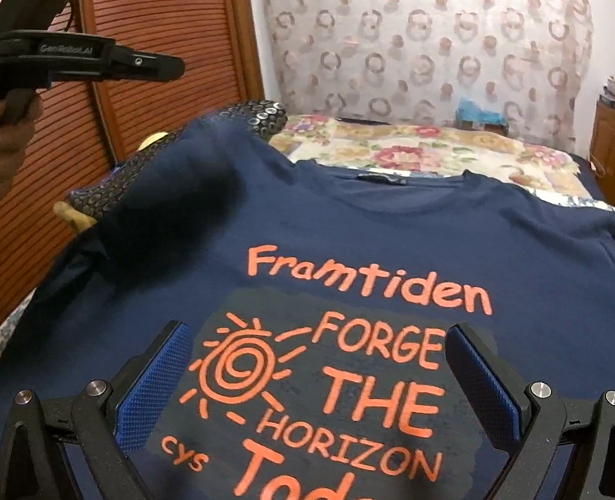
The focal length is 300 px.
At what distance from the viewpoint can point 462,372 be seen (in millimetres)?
91

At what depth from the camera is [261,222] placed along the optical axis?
0.936 ft

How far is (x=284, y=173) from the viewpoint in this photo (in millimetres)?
345

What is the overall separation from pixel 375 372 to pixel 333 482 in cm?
6.6

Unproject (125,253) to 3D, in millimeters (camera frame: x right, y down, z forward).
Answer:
(-176, 5, 256)

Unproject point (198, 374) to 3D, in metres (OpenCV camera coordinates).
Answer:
(-0.068, 0.077, 0.170)

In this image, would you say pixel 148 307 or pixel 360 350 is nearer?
pixel 360 350

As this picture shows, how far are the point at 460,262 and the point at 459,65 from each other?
6.207 ft

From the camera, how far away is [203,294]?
22.3 cm

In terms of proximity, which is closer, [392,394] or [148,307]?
[392,394]

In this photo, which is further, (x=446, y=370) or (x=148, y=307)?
(x=148, y=307)

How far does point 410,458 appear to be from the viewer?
11.4cm

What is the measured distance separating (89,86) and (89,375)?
0.879 meters

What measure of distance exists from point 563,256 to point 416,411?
0.611 feet

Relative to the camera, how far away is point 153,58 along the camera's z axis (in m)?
0.155

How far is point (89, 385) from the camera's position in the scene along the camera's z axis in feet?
0.214

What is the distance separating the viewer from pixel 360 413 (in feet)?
0.457

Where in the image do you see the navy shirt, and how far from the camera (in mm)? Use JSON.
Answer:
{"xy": [190, 210], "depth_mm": 281}
